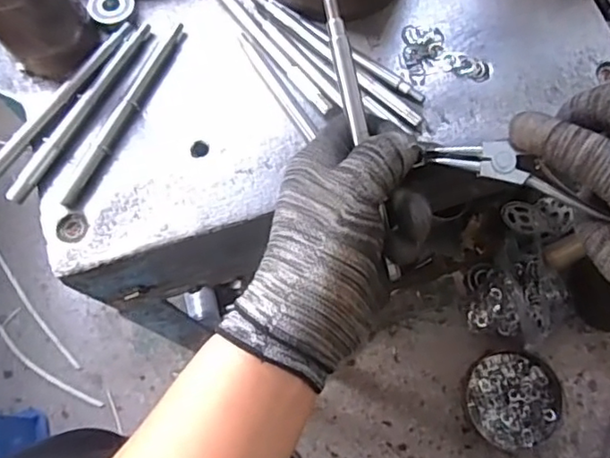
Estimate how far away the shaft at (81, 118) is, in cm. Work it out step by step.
Edge pixels: (150, 28), (12, 201)
Real size ≈ 16.4 cm
Size in the image = √((150 - 12)² + (201 - 28)²) = 221 px
Focal length ≈ 600 px
Depth = focal length × real size / size in the image = 600 × 16.4 / 221 = 44.5 cm
